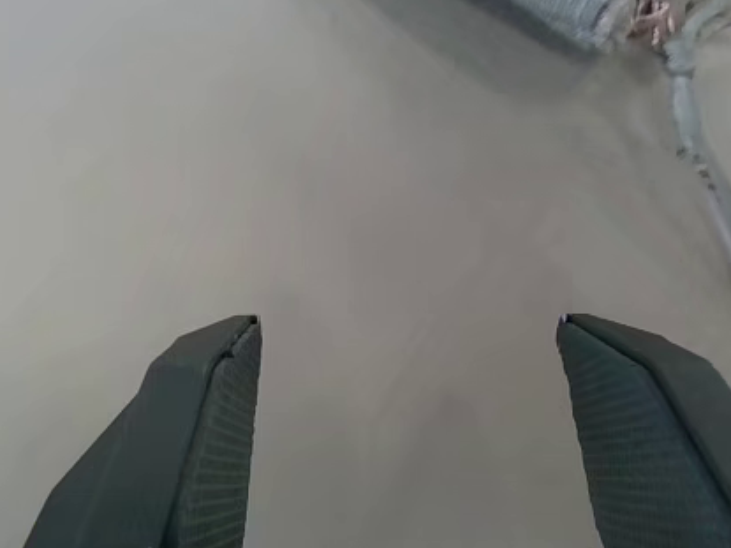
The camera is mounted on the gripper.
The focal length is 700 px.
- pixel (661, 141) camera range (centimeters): 14.8
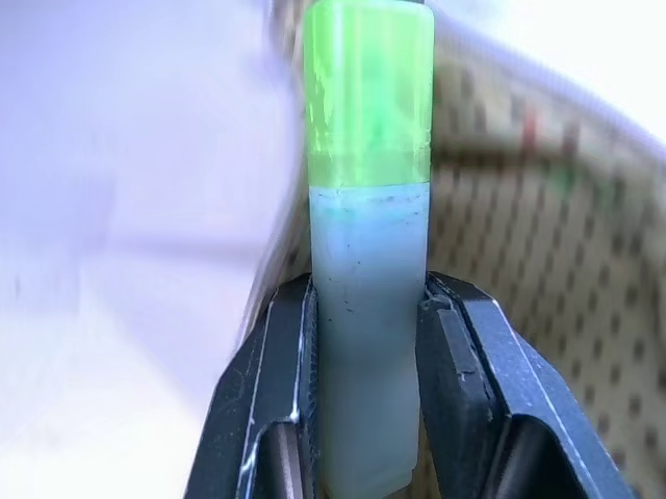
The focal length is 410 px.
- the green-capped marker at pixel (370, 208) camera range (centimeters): 8.0
